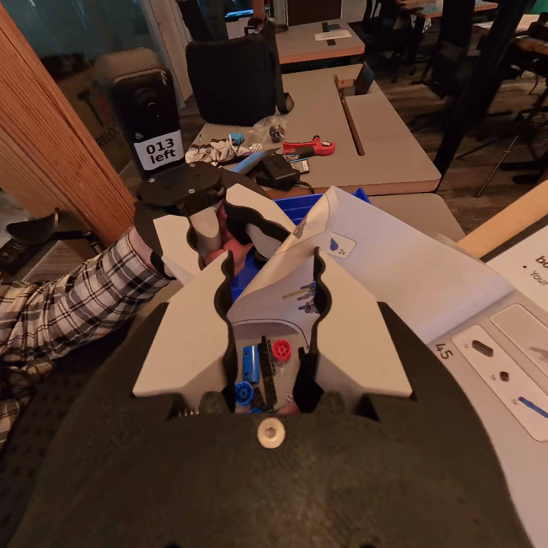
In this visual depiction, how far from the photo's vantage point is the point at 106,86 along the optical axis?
5.53 inches

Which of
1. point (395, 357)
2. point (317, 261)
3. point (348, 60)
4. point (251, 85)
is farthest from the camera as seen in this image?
point (348, 60)

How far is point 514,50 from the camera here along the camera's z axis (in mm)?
1588

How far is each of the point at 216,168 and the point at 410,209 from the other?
51.8 cm

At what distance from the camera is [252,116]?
2.932ft

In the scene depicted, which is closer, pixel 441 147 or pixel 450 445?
pixel 450 445

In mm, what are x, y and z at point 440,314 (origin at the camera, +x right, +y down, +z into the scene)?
(100, 24, 138)

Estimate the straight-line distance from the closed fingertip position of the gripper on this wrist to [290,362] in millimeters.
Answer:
272

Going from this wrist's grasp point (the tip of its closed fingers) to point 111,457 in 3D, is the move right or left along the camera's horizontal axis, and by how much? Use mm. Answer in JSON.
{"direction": "left", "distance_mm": 35}

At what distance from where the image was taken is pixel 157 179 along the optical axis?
206mm

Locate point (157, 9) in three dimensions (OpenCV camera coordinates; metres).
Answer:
(-1.602, -3.638, 3.160)

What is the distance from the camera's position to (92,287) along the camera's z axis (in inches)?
12.82

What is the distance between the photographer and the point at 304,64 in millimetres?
1374

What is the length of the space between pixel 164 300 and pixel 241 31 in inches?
227.36

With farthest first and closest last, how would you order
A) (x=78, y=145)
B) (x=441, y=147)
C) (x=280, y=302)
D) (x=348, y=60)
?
(x=348, y=60)
(x=441, y=147)
(x=78, y=145)
(x=280, y=302)

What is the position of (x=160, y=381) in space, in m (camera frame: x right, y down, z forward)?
(-0.031, 0.030, 0.063)

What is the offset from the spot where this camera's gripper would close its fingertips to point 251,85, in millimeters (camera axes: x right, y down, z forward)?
(-79, -653, 663)

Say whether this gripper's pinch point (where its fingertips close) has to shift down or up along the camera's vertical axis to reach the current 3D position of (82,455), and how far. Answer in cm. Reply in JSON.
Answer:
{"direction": "down", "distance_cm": 5.3}

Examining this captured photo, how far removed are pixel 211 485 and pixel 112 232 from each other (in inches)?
31.12

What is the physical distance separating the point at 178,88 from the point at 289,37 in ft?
9.054

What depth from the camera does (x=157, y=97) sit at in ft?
0.521

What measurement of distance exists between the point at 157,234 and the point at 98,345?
1.188 feet

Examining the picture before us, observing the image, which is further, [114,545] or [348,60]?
[348,60]

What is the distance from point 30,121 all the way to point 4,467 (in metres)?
0.606

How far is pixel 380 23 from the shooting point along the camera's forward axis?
3352 mm

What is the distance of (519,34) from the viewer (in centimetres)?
151.8

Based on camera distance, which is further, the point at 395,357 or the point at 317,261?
the point at 317,261
